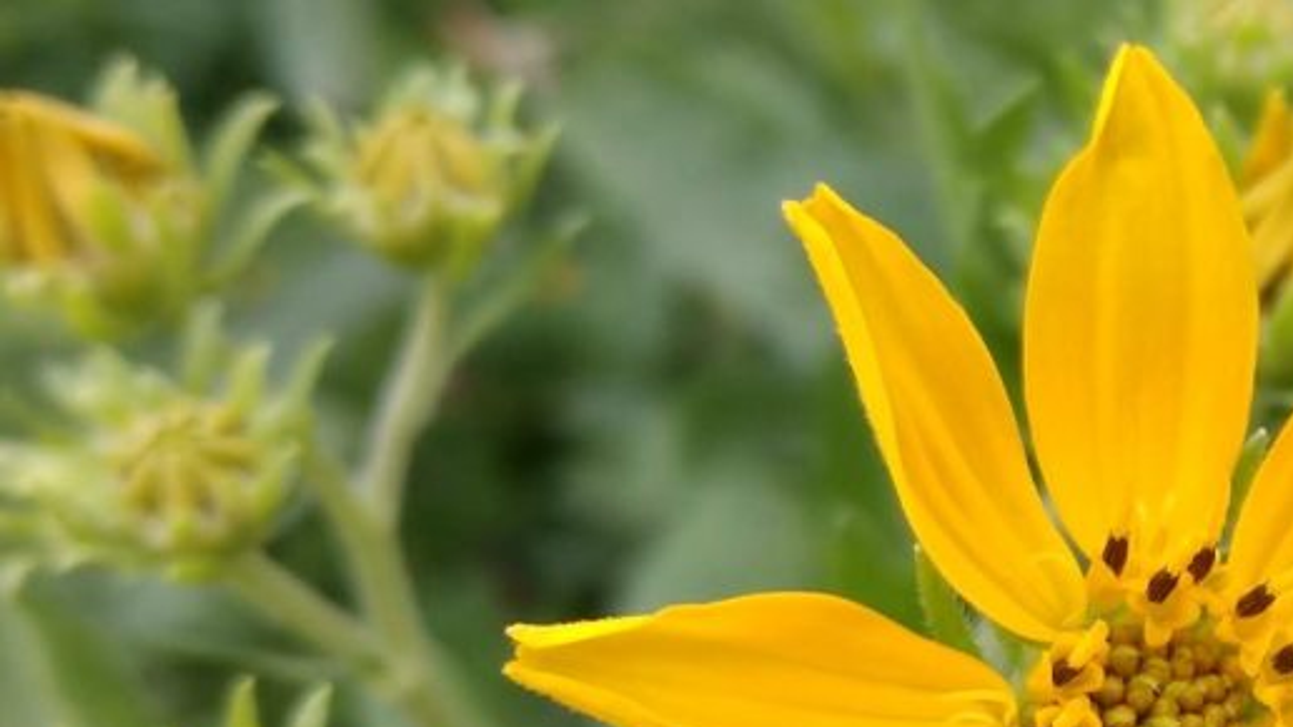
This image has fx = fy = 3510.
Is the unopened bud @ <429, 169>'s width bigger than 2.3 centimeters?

no

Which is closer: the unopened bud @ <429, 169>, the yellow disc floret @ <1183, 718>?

the yellow disc floret

